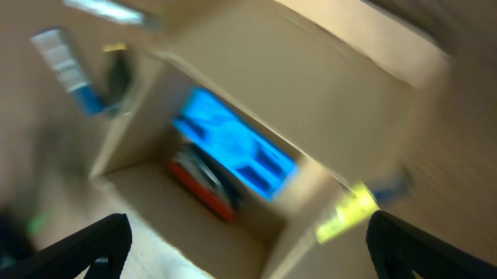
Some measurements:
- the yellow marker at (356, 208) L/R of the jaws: Right
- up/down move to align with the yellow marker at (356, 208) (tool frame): Down by 5.3 centimetres
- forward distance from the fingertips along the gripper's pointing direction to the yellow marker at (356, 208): 7.6 centimetres
